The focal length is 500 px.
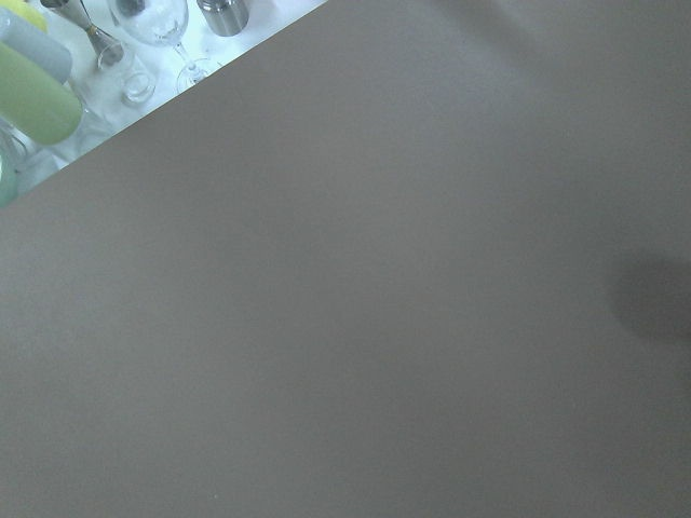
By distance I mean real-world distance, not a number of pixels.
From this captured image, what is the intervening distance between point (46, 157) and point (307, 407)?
496 millimetres

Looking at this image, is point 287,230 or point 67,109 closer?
point 287,230

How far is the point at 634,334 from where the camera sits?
436 millimetres

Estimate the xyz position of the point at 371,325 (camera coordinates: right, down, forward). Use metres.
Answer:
(0.024, 0.059, 0.468)

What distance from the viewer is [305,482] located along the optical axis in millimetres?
441

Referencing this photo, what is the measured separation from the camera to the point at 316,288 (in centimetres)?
48.4

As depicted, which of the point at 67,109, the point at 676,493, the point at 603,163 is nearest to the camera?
the point at 676,493

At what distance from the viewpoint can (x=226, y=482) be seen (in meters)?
0.450

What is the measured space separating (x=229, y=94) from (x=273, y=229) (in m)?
0.168

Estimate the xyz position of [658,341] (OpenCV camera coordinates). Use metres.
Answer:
(0.269, 0.069, 0.432)

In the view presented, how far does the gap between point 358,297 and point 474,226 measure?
0.129 metres

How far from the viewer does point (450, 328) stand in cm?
45.8

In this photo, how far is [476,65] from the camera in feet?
1.709

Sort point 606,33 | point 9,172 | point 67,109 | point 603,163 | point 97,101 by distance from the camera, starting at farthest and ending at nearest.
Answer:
point 97,101, point 9,172, point 67,109, point 606,33, point 603,163

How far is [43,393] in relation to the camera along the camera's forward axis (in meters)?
0.496

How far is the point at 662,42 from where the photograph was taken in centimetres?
50.0

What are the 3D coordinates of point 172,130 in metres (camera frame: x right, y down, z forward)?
(-0.191, -0.145, 0.552)

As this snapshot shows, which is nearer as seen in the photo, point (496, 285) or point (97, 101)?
point (496, 285)

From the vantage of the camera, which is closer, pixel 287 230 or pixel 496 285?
pixel 496 285

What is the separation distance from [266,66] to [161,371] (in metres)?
0.342

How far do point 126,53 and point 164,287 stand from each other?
1.211ft

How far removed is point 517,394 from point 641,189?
0.734 ft

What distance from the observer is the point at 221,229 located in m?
0.514
